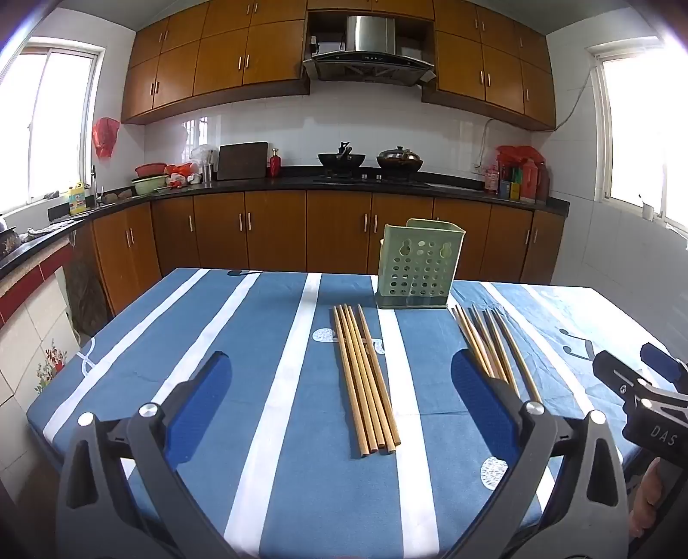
For point (338, 349) versus the green perforated utensil holder at (416, 267), closer to the camera is point (338, 349).
The z-distance from the camera to point (440, 101) is 161 cm.
Out of point (160, 127) and point (138, 200), closest to the camera is point (138, 200).
Point (225, 446) has a depth from the camera of 19 cm.
The range from the camera to point (476, 209) is 151 cm.
The scene depth at point (149, 157) is 185 cm.
